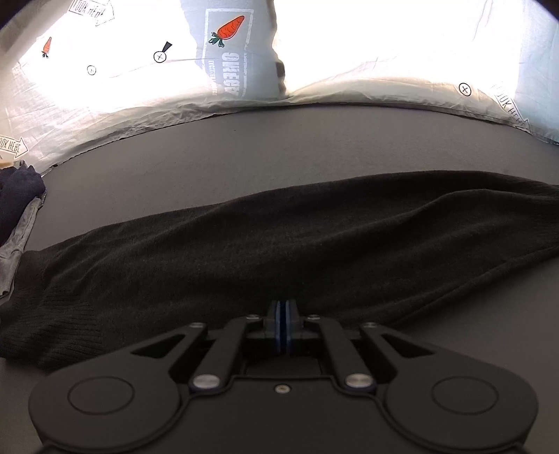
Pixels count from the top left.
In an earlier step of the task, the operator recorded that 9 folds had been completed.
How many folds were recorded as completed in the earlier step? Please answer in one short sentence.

The operator recorded 9 completed folds.

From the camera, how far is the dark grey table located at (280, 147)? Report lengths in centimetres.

The scene depth at the dark grey table located at (280, 147) is 31.5 cm.

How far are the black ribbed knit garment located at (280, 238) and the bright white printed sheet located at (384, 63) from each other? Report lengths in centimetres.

The black ribbed knit garment located at (280, 238) and the bright white printed sheet located at (384, 63) are 37.2 cm apart.

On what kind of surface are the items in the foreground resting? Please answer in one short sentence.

The items rest on a plain, dark grey tabletop.

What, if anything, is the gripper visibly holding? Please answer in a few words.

Nothing is visibly held.

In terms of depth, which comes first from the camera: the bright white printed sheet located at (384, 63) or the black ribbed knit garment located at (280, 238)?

Comparing how far the bright white printed sheet located at (384, 63) and the black ribbed knit garment located at (280, 238) are from the camera, the nearer is the black ribbed knit garment.

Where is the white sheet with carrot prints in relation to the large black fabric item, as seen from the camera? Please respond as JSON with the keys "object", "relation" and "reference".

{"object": "white sheet with carrot prints", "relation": "behind", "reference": "large black fabric item"}

